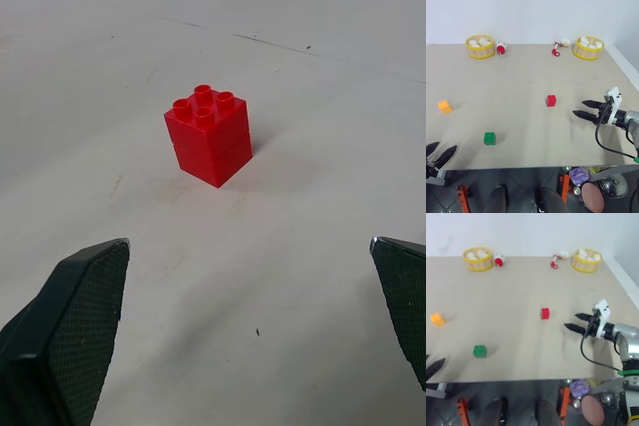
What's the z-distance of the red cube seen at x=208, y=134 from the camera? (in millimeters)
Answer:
161 mm
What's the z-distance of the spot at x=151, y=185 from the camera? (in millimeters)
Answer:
189 mm
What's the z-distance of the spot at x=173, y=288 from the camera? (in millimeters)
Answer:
142 mm
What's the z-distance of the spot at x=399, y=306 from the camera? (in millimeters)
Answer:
87 mm
